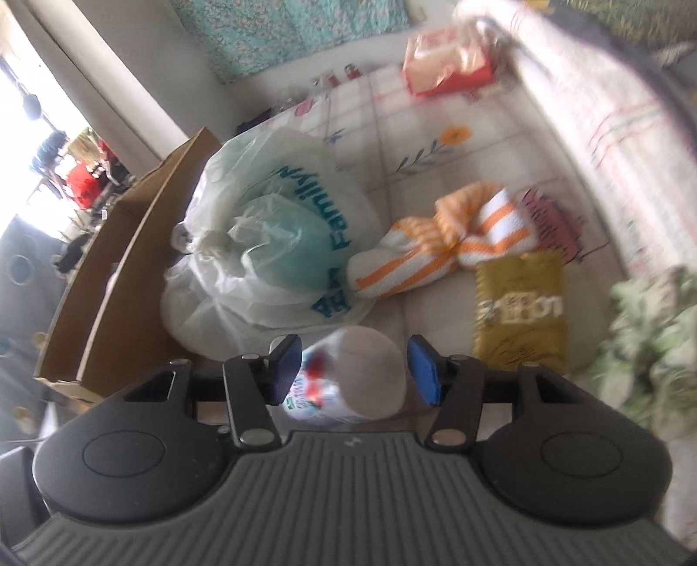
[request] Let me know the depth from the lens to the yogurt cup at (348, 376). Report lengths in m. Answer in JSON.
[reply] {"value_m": 0.121}
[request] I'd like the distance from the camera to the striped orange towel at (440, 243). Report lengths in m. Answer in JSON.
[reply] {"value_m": 0.205}
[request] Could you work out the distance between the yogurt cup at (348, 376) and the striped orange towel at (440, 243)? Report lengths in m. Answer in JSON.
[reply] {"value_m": 0.117}
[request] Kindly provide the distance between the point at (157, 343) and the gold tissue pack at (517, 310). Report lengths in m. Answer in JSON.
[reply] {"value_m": 0.304}
